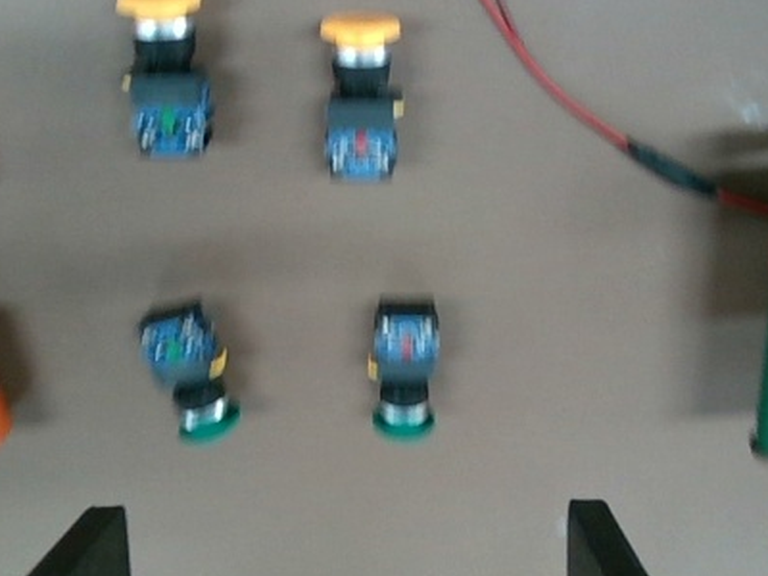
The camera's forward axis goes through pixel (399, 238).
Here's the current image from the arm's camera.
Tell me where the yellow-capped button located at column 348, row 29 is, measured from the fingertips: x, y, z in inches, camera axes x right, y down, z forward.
(-0.5, -6.4, 7.5)
